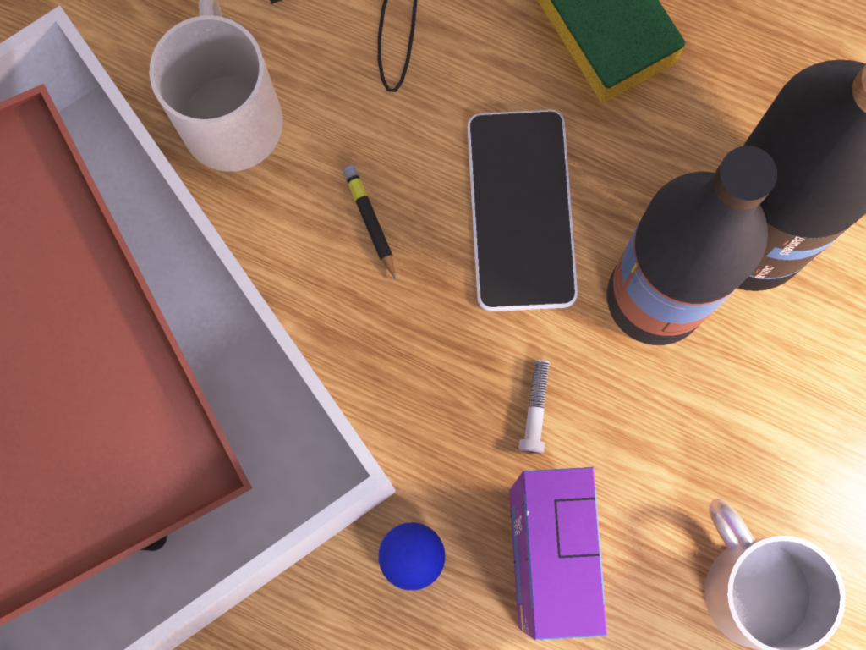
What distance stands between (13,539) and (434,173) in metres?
0.41

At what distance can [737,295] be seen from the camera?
970 mm

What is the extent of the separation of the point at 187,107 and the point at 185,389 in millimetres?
244

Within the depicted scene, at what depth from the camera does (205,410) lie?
87.2 cm

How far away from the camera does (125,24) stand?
40.07 inches

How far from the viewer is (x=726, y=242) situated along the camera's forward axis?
2.433 feet

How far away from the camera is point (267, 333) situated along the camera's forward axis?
3.168 ft

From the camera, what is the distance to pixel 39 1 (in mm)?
1022

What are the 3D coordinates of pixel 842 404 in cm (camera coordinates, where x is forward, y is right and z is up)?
(95.3, 30.3, -5.9)

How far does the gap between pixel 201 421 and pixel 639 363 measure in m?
0.33

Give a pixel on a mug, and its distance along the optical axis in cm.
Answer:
[216,85], 100.3 cm

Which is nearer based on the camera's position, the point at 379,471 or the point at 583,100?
the point at 379,471

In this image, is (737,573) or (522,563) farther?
(737,573)

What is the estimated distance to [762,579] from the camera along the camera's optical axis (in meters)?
0.93

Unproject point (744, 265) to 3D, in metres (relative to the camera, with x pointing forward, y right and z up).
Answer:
(0.769, 0.186, 0.036)

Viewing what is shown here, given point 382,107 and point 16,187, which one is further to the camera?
point 382,107

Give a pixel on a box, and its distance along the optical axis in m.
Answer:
[557,554], 0.759 m

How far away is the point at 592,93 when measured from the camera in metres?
1.00

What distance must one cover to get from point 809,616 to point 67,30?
661 millimetres
